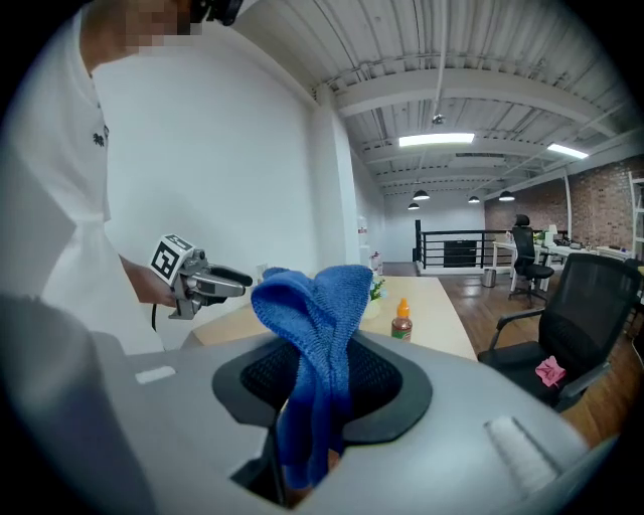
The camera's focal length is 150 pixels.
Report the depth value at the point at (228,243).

0.716m

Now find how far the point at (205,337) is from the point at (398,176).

5.732m

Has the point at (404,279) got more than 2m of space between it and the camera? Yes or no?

No

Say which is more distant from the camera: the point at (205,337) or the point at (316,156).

The point at (316,156)

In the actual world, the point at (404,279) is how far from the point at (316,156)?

1.423m

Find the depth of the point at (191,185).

0.534m

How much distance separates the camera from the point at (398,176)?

4.440m

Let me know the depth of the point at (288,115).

1.070m

